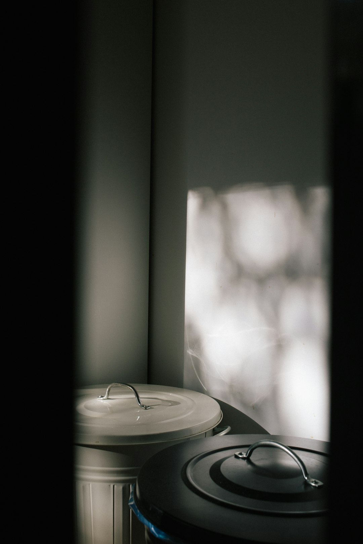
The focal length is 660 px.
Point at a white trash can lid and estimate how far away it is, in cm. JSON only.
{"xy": [139, 418], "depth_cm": 153.5}
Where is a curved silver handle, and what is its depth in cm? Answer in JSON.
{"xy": [288, 451], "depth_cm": 120.6}
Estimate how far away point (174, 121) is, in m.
2.053
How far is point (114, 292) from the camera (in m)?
2.000
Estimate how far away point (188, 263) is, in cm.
198.6
